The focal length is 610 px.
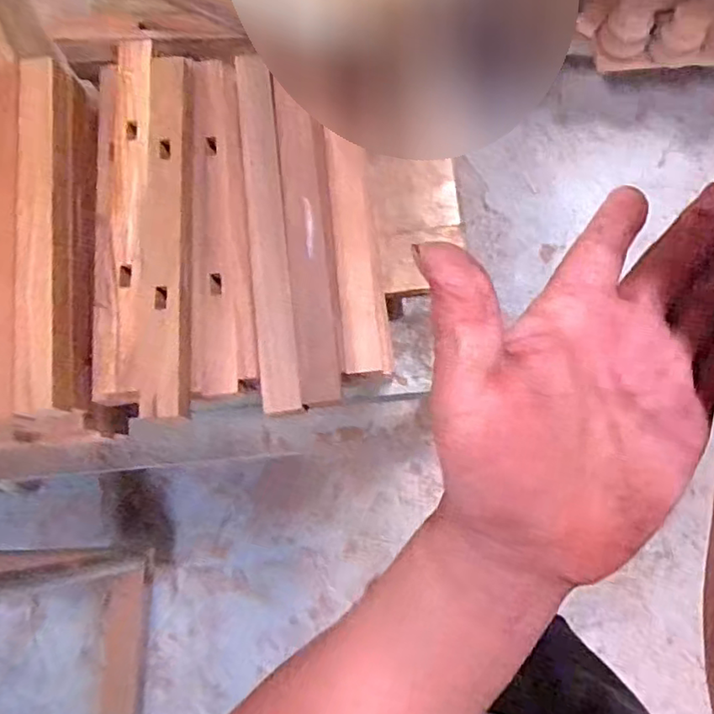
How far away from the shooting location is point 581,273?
0.23 meters

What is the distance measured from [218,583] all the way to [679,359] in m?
1.20

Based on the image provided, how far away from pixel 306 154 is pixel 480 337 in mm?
363

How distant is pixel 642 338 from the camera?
22.2 centimetres

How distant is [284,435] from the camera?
1.17 meters

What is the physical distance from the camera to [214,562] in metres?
1.28

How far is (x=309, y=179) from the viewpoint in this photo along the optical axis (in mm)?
506

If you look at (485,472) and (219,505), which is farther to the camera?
(219,505)

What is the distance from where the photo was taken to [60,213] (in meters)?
0.53

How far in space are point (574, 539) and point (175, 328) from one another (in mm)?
368

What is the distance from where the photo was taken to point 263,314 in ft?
1.59

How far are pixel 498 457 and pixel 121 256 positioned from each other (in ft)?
1.33

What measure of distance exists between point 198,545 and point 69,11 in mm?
978

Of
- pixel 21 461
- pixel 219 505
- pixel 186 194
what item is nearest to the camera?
pixel 186 194

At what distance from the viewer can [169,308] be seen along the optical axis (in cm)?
49.9

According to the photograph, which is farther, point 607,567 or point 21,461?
point 21,461

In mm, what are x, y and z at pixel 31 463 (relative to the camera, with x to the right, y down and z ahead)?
(-590, 190, 1173)

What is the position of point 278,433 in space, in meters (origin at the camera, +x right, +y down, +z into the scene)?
(-0.143, 0.139, 1.157)

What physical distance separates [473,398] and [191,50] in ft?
1.72

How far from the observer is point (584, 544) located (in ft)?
0.72

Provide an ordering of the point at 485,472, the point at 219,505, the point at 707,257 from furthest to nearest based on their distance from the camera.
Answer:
the point at 219,505 > the point at 707,257 > the point at 485,472

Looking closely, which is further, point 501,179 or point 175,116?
point 501,179

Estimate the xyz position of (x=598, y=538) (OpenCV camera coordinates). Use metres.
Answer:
(0.087, 0.065, 0.220)
